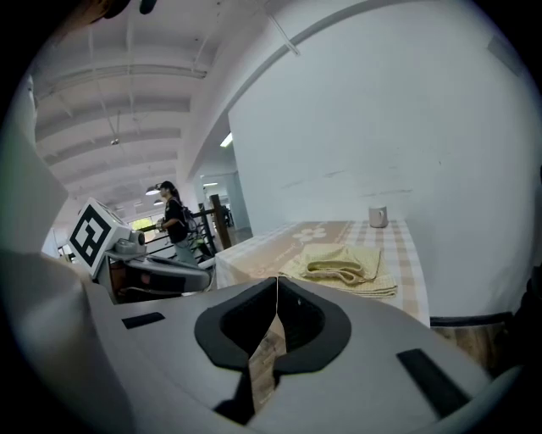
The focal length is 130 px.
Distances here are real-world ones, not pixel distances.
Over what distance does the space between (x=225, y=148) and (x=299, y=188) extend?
3867mm

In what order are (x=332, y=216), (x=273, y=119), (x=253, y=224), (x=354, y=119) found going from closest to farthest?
(x=354, y=119)
(x=332, y=216)
(x=273, y=119)
(x=253, y=224)

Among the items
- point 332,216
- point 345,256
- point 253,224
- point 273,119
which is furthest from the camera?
point 253,224

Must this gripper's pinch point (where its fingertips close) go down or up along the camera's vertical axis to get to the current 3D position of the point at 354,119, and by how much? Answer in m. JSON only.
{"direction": "up", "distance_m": 0.559}

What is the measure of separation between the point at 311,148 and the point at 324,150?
9.3cm

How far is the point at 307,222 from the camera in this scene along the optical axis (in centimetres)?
86.9

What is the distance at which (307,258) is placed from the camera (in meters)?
0.318

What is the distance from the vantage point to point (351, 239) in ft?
1.529

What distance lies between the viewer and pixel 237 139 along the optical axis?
4.093 feet

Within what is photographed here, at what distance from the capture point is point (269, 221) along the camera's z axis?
3.904ft

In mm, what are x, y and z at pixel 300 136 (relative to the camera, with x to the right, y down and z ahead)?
(160, -525, 765)

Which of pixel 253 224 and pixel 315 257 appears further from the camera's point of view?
pixel 253 224

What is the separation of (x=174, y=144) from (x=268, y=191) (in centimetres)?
450.5

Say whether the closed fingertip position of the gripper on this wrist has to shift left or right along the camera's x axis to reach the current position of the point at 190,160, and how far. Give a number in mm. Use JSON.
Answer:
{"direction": "left", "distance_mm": 2087}

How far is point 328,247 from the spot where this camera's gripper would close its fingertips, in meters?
0.285

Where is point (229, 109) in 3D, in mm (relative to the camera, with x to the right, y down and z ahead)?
(-553, -1271, 1226)

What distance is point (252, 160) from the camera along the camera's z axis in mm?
1155

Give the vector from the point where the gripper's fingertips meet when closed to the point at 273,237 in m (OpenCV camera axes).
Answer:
(-0.010, 0.073, 0.617)

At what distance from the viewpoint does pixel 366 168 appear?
21.98 inches

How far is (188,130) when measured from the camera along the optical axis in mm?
2444

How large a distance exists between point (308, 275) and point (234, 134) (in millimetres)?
1554

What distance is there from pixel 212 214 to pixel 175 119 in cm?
284.7

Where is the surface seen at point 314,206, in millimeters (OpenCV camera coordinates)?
(257, -63, 831)

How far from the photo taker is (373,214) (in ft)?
1.621

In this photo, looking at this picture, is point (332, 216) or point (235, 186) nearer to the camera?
point (332, 216)

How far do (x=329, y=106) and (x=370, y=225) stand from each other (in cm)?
69.8
